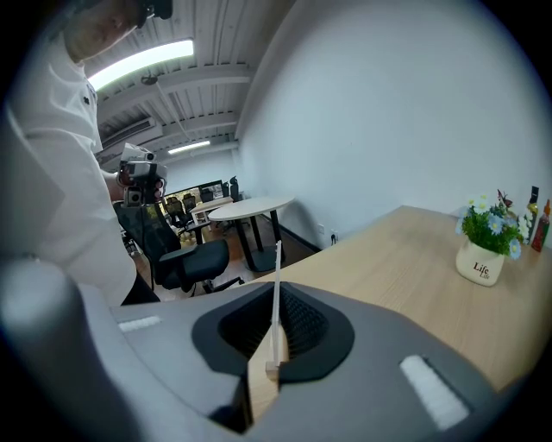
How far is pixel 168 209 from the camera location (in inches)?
130.03

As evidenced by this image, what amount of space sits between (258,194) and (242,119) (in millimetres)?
2054

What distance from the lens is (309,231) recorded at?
1.620 metres

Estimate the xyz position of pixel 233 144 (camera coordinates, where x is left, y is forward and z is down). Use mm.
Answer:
(1651, 4435, -2831)

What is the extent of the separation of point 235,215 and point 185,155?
191.15 inches

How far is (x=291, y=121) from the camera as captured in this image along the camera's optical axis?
4.055 ft

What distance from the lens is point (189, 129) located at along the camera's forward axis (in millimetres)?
2745

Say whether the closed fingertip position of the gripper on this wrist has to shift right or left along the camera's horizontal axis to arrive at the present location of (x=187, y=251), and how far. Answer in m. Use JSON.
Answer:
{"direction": "left", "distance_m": 0.459}

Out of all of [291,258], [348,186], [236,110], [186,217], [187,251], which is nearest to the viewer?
[187,251]

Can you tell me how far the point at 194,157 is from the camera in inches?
168.86

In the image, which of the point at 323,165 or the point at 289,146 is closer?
the point at 323,165

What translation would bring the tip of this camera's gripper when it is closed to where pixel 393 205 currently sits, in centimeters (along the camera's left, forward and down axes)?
(-69.9, 50.8, -12.9)

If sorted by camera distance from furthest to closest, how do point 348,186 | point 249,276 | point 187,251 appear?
point 249,276 > point 348,186 > point 187,251

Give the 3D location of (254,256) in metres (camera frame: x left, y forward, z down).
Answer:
(0.313, 1.816, 0.548)

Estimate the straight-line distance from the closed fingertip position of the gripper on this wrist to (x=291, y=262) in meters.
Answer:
1.528

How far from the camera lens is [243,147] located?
3608 millimetres

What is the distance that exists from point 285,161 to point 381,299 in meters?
1.729

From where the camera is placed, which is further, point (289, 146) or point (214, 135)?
point (214, 135)

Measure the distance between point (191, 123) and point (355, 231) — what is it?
14.436ft

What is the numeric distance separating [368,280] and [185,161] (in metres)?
5.933

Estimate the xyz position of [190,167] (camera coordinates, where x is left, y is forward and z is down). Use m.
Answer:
(3.358, 4.323, -1.978)

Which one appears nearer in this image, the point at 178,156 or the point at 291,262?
the point at 291,262

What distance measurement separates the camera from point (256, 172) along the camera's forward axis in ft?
9.931

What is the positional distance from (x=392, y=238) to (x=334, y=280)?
0.866ft

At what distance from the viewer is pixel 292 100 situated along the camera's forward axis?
42.77 inches

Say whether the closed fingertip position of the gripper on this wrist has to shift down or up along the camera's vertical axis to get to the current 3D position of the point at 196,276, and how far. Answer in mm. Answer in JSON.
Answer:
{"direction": "down", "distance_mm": 322}

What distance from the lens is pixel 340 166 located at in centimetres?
90.6
